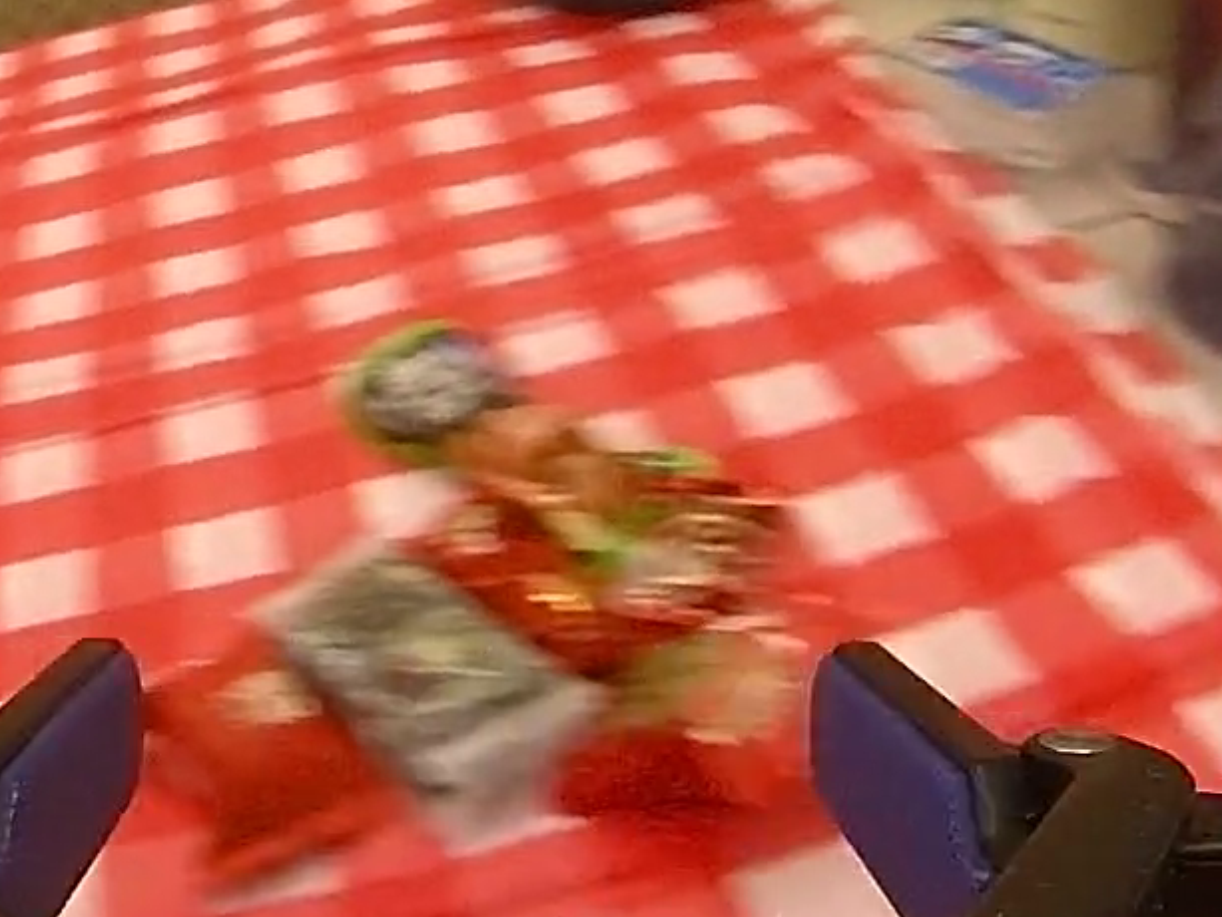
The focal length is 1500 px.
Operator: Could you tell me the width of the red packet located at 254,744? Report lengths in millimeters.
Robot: 39 mm
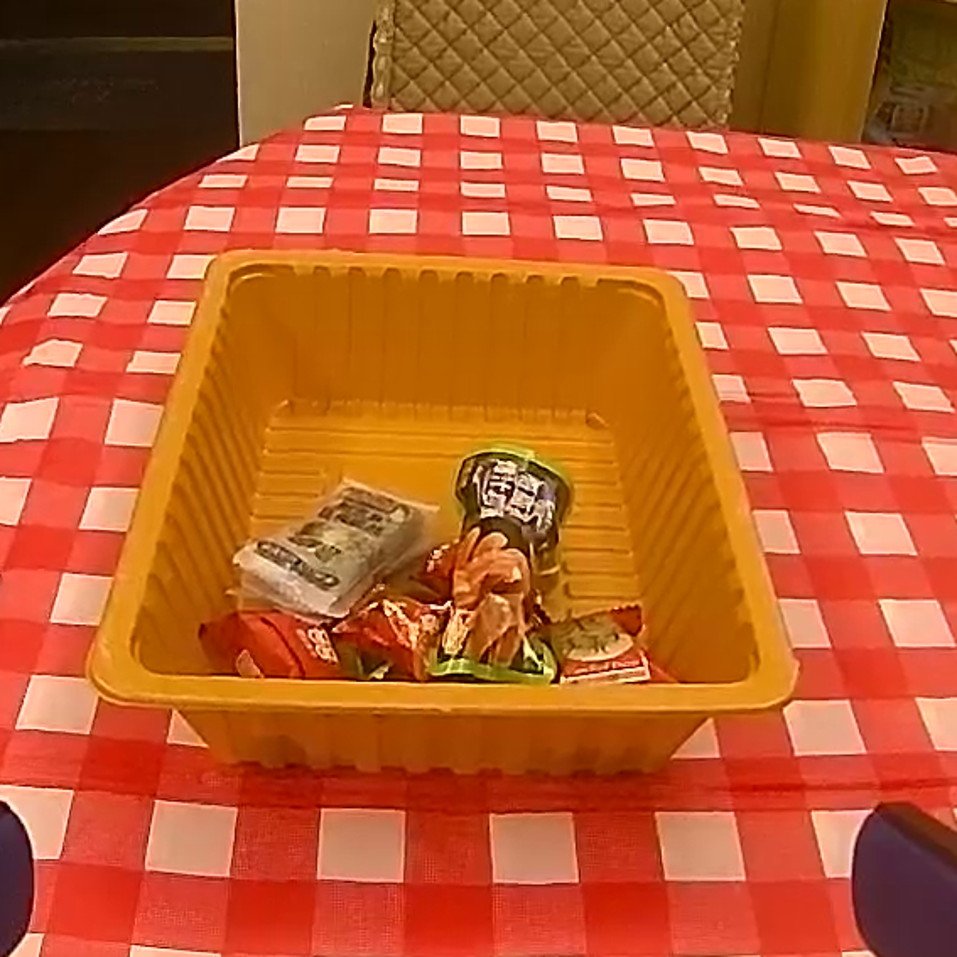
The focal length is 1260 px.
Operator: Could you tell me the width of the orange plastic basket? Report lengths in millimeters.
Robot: 213 mm
